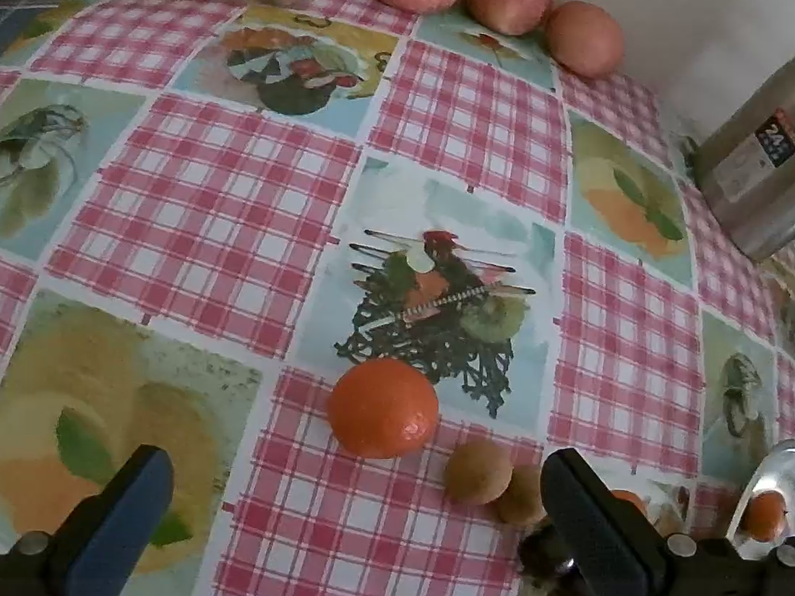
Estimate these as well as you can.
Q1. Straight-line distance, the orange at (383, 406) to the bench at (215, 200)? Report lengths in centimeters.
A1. Approx. 12.4 centimeters.

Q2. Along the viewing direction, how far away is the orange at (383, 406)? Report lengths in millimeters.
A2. Approx. 144 millimeters.

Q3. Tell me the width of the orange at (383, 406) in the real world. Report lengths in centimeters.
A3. Approx. 3.8 centimeters.

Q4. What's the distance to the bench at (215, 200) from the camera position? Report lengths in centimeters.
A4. Approx. 19.7 centimeters.

